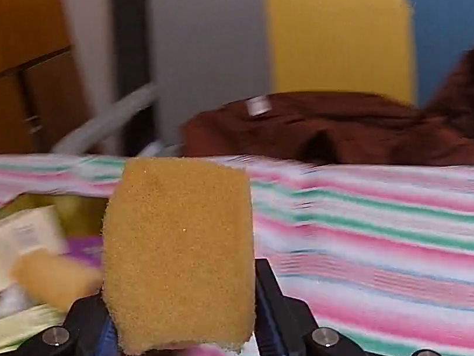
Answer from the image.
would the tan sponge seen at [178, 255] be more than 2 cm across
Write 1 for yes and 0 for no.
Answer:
1
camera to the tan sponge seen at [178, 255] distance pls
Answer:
approx. 9.0 cm
